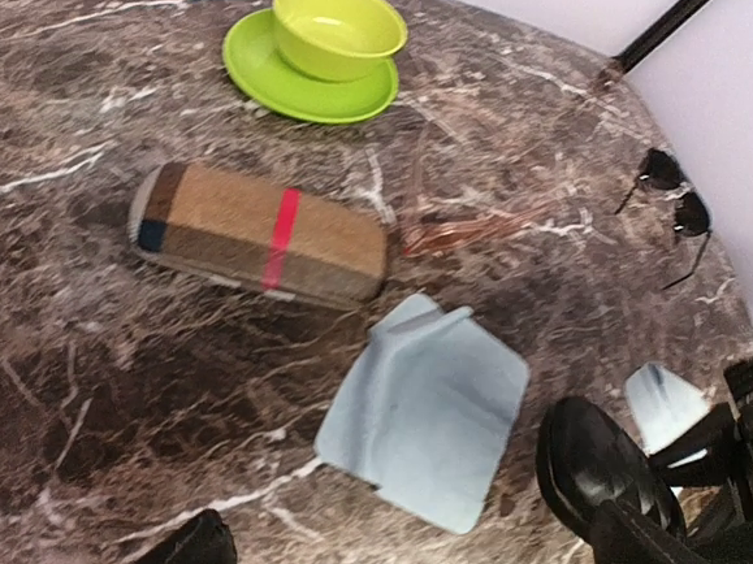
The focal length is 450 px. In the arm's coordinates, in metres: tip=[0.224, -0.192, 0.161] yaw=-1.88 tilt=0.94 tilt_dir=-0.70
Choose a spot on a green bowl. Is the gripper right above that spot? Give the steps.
Green bowl: pixel (336, 31)
Where the gripper would land: (284, 505)
Offset right in the picture ≈ -0.005 m (measured in the arm's xy plane; from this camera angle, the point appears right of the landing spot)
Offset up in the picture ≈ 0.380 m
Picture right, in the arm's axes = (cos(yaw), sin(yaw)) = (cos(-1.88), sin(-1.88)) = (-0.304, -0.953)
Picture up, in the arm's axes = (-sin(yaw), cos(yaw)) = (0.953, -0.304)
Move = offset right * picture right + offset up * picture up = -0.005 * (-0.304, -0.953) + 0.380 * (0.953, -0.304) = (0.364, -0.111) m
New position = tip + move = (0.224, -0.192) + (0.364, -0.111) = (0.588, -0.303) m
Distance to move = sqrt(0.364^2 + (-0.111)^2) = 0.381 m
Lined up (within 0.02 m)? 0.381 >= 0.02, so no
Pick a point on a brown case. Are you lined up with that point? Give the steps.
Brown case: pixel (232, 229)
Where the gripper would land: (284, 505)
Offset right in the picture ≈ -0.048 m
Offset up in the picture ≈ 0.140 m
Picture right, in the arm's axes = (cos(yaw), sin(yaw)) = (cos(-1.88), sin(-1.88)) = (-0.304, -0.953)
Picture up, in the arm's axes = (-sin(yaw), cos(yaw)) = (0.953, -0.304)
Move = offset right * picture right + offset up * picture up = -0.048 * (-0.304, -0.953) + 0.140 * (0.953, -0.304) = (0.148, 0.003) m
New position = tip + move = (0.224, -0.192) + (0.148, 0.003) = (0.372, -0.189) m
Distance to move = sqrt(0.148^2 + 0.003^2) = 0.148 m
Lined up (within 0.02 m)? 0.148 >= 0.02, so no
